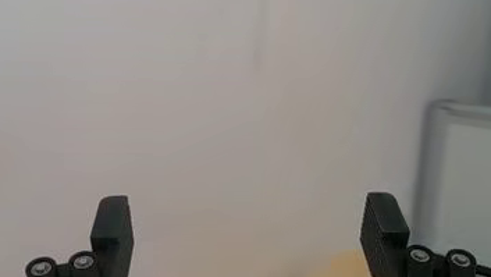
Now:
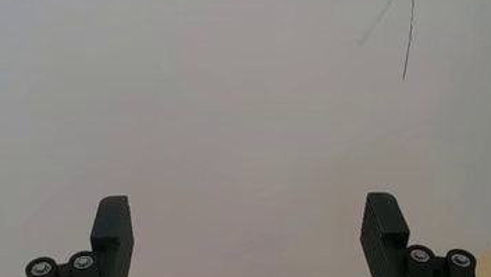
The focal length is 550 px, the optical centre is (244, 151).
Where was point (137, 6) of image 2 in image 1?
out of view
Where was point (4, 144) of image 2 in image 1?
out of view
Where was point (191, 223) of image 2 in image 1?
out of view
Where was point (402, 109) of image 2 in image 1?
[256, 104]
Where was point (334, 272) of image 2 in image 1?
out of view
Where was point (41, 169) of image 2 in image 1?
out of view
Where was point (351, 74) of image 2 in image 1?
[194, 65]
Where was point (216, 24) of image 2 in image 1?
out of view
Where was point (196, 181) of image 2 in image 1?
out of view
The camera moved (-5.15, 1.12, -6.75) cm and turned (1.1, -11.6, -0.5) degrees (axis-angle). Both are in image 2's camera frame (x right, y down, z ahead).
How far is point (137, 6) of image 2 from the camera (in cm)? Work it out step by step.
Match in image 1: out of view, so can't triangulate
Estimated depth: about 37.9 cm
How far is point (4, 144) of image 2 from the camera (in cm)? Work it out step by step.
Match in image 1: out of view, so can't triangulate
Estimated depth: about 34.3 cm
